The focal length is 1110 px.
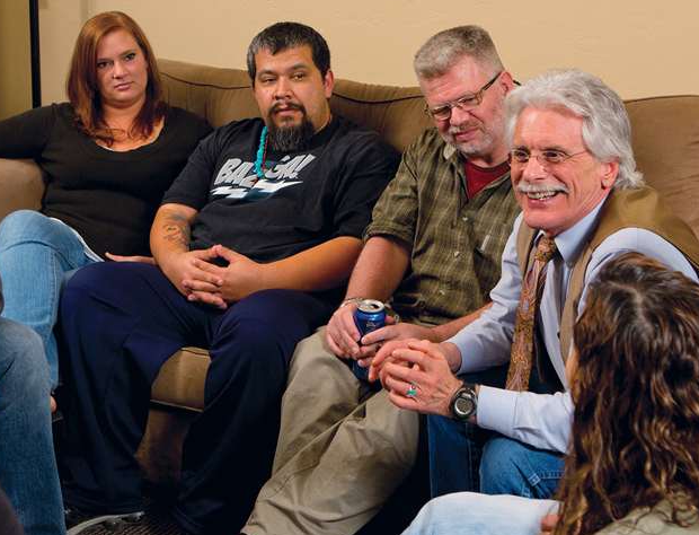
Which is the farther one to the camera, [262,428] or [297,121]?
[297,121]

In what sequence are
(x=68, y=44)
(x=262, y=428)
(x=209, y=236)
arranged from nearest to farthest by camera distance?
(x=262, y=428), (x=209, y=236), (x=68, y=44)

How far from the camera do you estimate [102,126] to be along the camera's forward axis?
3089mm

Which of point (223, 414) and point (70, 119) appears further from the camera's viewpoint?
point (70, 119)

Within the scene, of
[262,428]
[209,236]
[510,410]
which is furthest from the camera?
[209,236]

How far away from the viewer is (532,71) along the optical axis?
3323 mm

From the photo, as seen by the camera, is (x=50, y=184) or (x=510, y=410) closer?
(x=510, y=410)

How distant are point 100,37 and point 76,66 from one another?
12cm

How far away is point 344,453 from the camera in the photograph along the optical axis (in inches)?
85.6

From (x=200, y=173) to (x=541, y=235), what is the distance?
45.4 inches

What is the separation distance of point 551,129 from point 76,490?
4.47ft

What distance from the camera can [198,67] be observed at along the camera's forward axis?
128 inches

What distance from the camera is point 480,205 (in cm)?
252

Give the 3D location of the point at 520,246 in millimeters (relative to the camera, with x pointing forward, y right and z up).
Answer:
(2226, 339, 42)

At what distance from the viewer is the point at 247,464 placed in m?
2.40

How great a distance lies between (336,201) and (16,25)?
6.85 ft

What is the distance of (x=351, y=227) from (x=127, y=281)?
1.85 feet

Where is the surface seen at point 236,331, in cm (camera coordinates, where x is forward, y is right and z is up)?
(243, -25, -14)

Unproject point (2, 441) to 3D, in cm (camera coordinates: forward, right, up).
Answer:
(222, -71, -36)

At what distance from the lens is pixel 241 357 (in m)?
2.39

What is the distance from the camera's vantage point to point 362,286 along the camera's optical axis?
2.57 m

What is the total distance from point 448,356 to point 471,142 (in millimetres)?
549

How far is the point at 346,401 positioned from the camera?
234 centimetres
